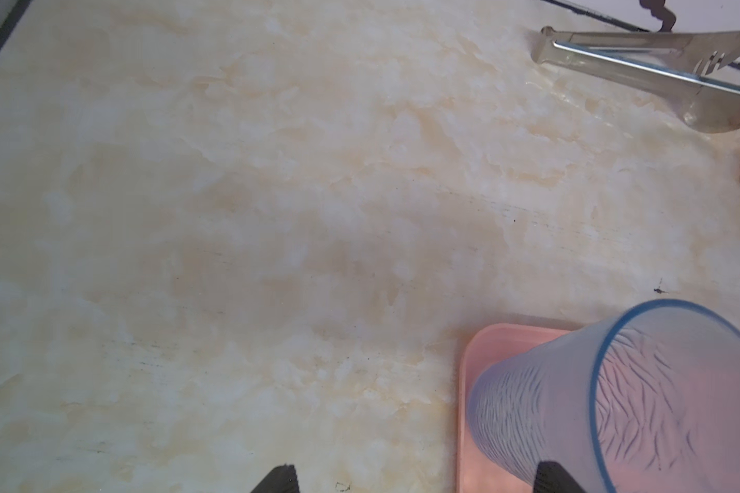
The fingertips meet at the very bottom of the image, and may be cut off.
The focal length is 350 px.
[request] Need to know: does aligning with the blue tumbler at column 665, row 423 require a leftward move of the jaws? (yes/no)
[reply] no
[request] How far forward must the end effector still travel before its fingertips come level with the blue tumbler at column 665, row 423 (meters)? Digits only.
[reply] 0.059
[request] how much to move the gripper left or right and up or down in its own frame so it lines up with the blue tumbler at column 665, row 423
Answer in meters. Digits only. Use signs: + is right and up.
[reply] (0.122, -0.041)
